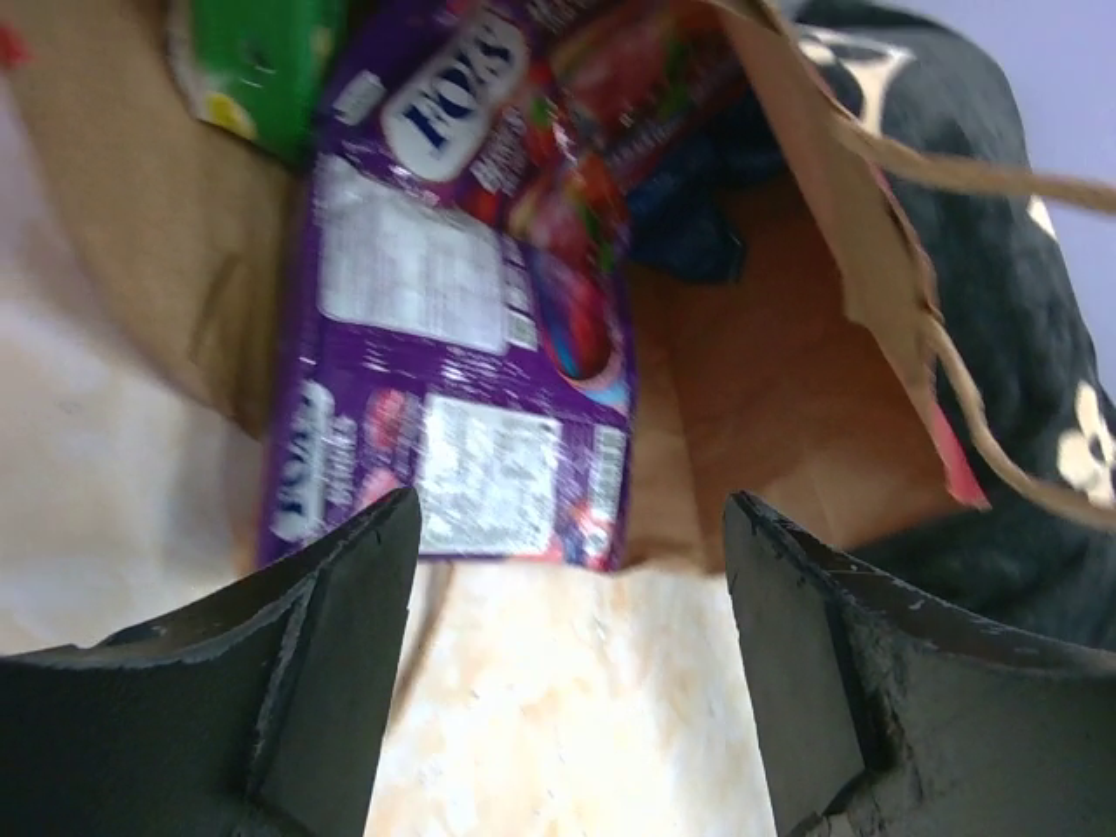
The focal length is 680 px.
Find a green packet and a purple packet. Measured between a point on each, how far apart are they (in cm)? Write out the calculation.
Green packet: at (250, 60), depth ≈ 17.1 cm
Purple packet: at (459, 367), depth ≈ 22.0 cm
Gap in the image plane ≈ 8.8 cm
Depth gap = 22.0 − 17.1 = 4.9 cm
Distance = √(gap in the image plane² + depth gap²) = √(8.8² + 4.9²) = 10.1 cm
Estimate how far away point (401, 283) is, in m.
0.21
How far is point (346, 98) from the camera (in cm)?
23.5
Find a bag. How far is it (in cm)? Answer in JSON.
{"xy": [171, 210], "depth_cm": 19.1}
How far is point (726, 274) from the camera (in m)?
0.37
